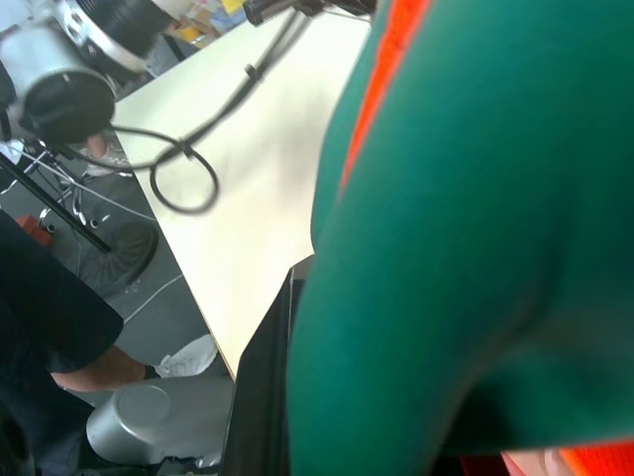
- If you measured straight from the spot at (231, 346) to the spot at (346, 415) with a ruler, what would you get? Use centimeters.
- approx 24.9 centimeters
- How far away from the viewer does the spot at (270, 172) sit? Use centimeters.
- Close to 39.6 centimeters.
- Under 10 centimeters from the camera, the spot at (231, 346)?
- no
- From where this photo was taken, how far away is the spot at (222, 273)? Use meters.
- I'd say 0.340 meters.
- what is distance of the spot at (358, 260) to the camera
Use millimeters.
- I'd say 58 millimeters.
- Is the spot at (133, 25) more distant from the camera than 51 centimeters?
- no
